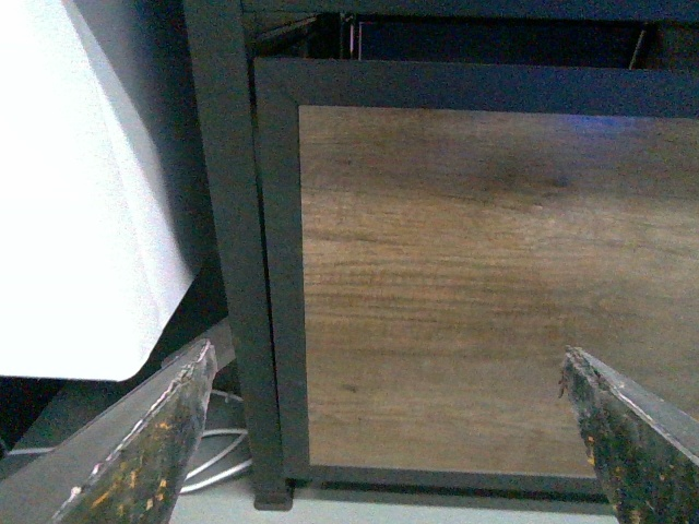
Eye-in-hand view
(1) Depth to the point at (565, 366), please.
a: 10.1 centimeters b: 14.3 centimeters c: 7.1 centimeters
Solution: a
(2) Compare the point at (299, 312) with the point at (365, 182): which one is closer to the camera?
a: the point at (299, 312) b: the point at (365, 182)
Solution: b
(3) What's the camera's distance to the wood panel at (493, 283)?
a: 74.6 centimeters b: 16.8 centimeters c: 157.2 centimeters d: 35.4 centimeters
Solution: d
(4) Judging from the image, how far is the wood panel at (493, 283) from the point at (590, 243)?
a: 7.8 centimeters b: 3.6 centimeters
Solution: a
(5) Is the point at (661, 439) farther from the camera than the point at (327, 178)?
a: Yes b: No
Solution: b
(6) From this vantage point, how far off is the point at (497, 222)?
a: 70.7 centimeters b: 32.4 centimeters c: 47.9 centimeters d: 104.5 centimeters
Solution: b
